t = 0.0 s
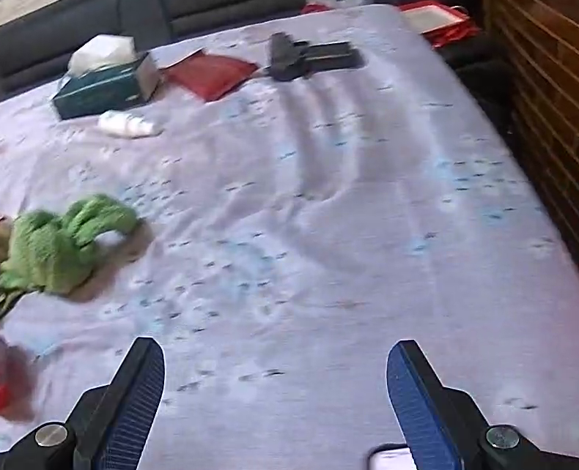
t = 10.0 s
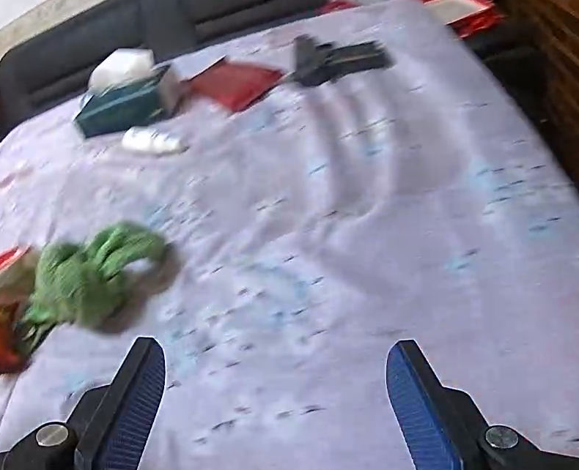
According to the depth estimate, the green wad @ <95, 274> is 31.0 cm from the camera.
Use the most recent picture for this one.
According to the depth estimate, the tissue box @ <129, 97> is 56.1 cm from the camera.
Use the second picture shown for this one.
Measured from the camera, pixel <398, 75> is 47.3 cm away.
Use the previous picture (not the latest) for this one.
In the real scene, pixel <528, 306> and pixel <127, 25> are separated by 168.2 cm, point to point.
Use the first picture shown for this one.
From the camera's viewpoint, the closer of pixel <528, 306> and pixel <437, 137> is pixel <528, 306>.
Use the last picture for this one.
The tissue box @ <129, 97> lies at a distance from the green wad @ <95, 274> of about 33.8 cm.
